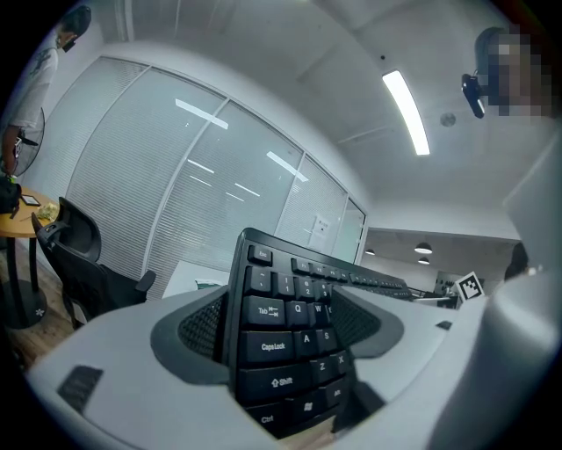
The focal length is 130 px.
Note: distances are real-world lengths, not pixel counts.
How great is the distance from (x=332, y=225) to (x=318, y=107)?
173.9 centimetres

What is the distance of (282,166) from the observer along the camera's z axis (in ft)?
4.450

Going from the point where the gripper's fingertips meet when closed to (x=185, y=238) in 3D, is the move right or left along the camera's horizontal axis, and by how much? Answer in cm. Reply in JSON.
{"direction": "left", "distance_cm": 79.1}

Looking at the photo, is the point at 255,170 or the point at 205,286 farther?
the point at 255,170

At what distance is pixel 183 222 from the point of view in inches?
36.50

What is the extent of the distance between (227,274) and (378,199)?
10.219ft

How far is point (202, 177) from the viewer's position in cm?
96.8

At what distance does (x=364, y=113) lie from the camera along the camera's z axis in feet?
4.418

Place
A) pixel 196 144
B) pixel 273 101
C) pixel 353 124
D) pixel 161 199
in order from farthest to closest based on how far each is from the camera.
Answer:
pixel 353 124, pixel 273 101, pixel 196 144, pixel 161 199

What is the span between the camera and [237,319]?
69 mm

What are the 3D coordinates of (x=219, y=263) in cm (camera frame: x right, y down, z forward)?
(-55.3, 34.7, 110.2)

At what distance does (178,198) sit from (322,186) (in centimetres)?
162.4

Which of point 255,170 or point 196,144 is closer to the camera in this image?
point 196,144

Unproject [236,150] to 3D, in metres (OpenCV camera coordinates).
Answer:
(-0.413, -0.682, 1.092)

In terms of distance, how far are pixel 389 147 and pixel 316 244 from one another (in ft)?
6.601

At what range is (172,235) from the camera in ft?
2.900

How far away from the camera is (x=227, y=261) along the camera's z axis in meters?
1.140

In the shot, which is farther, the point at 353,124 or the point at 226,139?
the point at 353,124

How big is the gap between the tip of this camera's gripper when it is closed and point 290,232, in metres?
1.371

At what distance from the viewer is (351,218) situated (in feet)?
7.270

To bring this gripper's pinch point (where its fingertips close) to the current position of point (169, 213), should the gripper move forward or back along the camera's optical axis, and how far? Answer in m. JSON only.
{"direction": "forward", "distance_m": 0.751}

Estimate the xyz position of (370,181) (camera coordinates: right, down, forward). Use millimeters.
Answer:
(1907, -932, 2469)

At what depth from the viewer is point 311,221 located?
64.32 inches

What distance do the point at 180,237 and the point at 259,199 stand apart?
0.775 meters

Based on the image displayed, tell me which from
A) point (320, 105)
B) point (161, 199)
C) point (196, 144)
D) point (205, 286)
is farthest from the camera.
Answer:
point (320, 105)

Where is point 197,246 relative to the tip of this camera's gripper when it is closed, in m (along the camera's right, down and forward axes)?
(-0.716, 0.130, 0.884)

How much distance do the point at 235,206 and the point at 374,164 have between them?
2.585 metres
